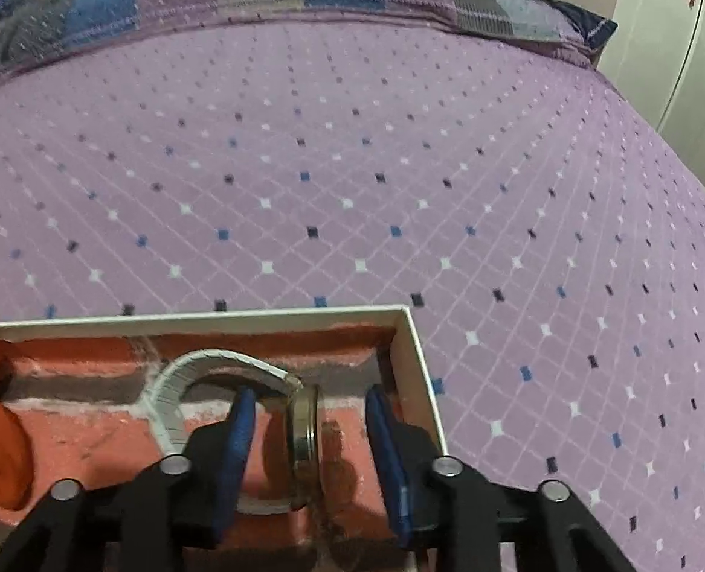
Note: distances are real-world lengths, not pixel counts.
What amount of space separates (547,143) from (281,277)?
0.34 metres

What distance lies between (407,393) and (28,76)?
0.84m

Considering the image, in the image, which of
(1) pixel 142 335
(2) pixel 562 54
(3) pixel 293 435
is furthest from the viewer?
(2) pixel 562 54

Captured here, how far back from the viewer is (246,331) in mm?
151

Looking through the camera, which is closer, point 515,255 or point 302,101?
point 515,255

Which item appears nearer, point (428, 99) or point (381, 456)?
point (381, 456)

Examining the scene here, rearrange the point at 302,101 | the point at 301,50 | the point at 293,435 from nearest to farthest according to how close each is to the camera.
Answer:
1. the point at 293,435
2. the point at 302,101
3. the point at 301,50

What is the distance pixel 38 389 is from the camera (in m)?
0.13

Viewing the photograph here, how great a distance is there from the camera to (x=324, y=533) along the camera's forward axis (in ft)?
0.41

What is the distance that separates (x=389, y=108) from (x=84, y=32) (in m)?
0.65

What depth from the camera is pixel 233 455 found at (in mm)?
79

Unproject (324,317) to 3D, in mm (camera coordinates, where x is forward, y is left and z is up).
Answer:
(153, 12, -13)

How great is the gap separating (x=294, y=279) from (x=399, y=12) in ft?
2.28

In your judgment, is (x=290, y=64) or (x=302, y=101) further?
(x=290, y=64)

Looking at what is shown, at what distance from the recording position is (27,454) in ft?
0.36

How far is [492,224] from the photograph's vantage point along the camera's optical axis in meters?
0.25

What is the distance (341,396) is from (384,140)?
0.719 ft

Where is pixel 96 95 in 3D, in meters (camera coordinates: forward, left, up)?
(0.339, 0.307, 0.247)

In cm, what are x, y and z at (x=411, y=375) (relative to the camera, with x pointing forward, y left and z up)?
(15.2, -2.5, -3.7)

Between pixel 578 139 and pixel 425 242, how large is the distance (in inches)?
13.08

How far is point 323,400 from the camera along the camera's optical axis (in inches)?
6.30

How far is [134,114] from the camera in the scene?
300mm

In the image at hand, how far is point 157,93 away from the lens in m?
0.33
